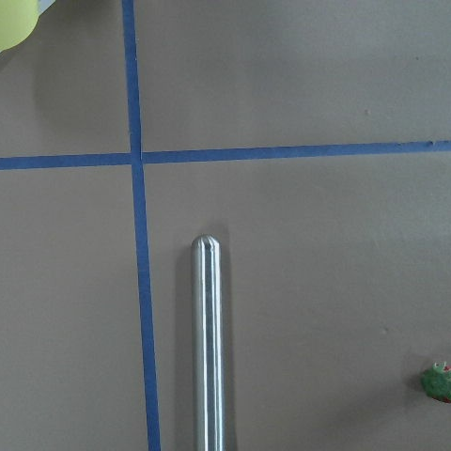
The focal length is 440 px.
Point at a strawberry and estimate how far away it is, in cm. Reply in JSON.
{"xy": [440, 381], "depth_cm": 35.6}
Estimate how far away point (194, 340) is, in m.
0.354
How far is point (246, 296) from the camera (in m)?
0.365
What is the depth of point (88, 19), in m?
0.361
